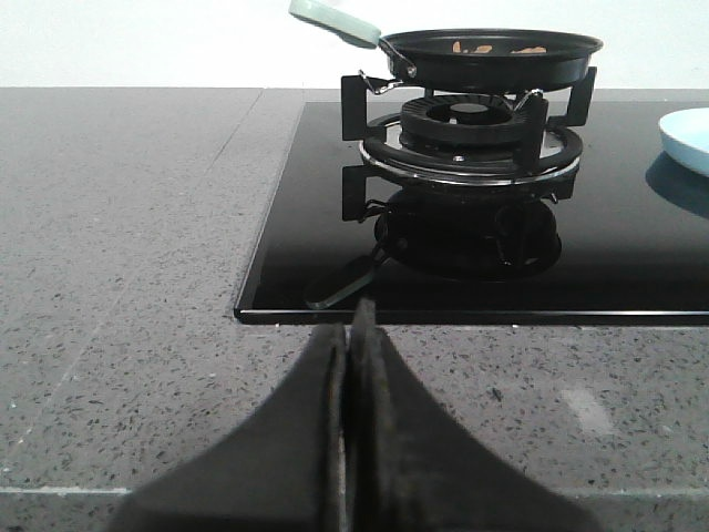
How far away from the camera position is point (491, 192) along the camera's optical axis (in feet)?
1.220

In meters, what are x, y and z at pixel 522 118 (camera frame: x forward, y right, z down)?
(0.399, 0.122, -0.090)

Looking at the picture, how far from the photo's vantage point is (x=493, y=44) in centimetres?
48.6

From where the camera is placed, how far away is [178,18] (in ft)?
2.173

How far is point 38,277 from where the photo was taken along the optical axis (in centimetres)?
28.3

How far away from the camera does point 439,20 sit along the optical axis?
26.31 inches

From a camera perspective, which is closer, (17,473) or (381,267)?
(17,473)

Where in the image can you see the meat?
(483,49)

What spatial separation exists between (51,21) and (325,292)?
0.607 metres

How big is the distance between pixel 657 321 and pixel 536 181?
15.8 cm

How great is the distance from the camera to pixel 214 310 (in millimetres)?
254

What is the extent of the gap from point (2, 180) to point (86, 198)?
0.285 feet

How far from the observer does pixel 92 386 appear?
0.689 feet

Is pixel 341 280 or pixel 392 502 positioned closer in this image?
pixel 392 502

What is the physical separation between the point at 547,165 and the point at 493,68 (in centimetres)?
8.2

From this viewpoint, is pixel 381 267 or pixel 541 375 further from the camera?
pixel 381 267

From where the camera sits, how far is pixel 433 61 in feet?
1.193

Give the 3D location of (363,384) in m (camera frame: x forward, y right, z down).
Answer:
(0.100, 0.002, 0.026)
